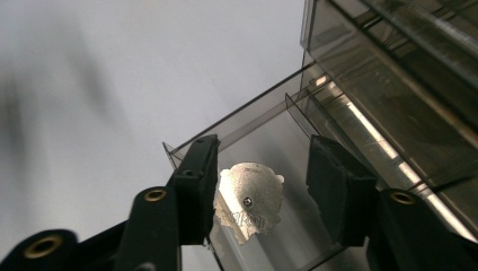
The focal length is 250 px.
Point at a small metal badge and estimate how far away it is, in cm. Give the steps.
Position in the image: (249, 194)
Opposite edges: (245, 242), (252, 162)
Apparent size = √((252 - 245)² + (242 - 162)²) = 80 px
Actual size ≈ 3.4 cm
Distance from the camera = focal length · actual size / apparent size = 250 · 3.4 / 80 = 10.6 cm
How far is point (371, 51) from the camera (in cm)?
7.7
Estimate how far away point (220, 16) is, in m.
0.230
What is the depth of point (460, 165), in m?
0.074
